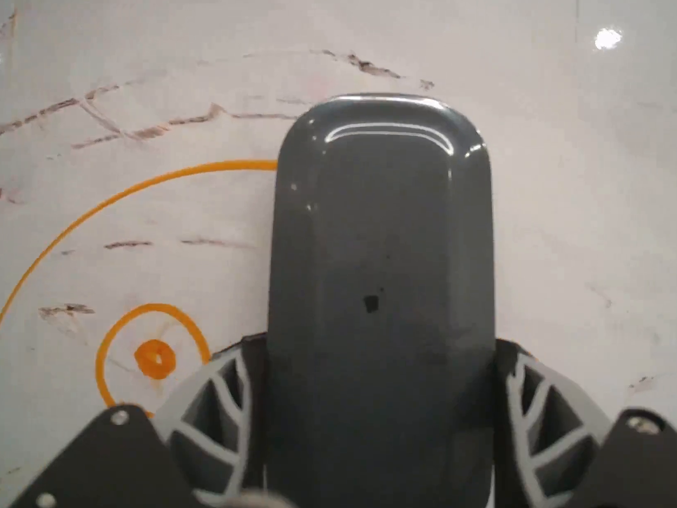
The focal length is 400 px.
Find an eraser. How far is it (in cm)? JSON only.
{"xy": [382, 295], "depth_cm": 10.2}
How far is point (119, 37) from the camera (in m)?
0.127
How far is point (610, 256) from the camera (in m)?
0.135
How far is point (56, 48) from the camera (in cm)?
12.5
